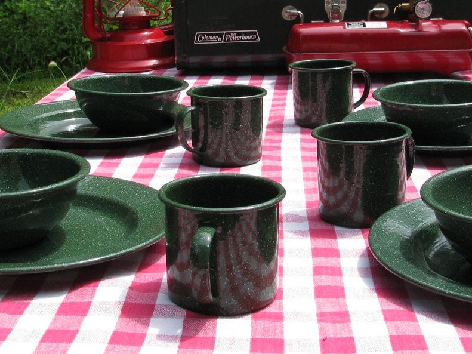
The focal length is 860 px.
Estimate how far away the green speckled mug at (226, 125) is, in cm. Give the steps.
Opposite edges: (175, 125), (263, 125)
Physical size ≈ 13.6 cm
Size in pixels = 263 − 175 = 88 px
Depth = focal length × physical size ÷ size in pixels = 860 × 13.6 ÷ 88 = 132.9 cm
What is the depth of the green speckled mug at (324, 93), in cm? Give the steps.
Opposite edges: (292, 88), (370, 88)
Physical size ≈ 14.3 cm
Size in pixels = 370 − 292 = 78 px
Depth = focal length × physical size ÷ size in pixels = 860 × 14.3 ÷ 78 = 157.7 cm
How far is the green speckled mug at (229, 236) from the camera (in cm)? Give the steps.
Opposite edges: (222, 173), (222, 315)
Physical size ≈ 13.4 cm
Size in pixels = 315 − 173 = 142 px
Depth = focal length × physical size ÷ size in pixels = 860 × 13.4 ÷ 142 = 81.2 cm
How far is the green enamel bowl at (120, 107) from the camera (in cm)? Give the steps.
Opposite edges: (67, 85), (188, 85)
Physical size ≈ 20.8 cm
Size in pixels = 188 − 67 = 121 px
Depth = focal length × physical size ÷ size in pixels = 860 × 20.8 ÷ 121 = 147.8 cm
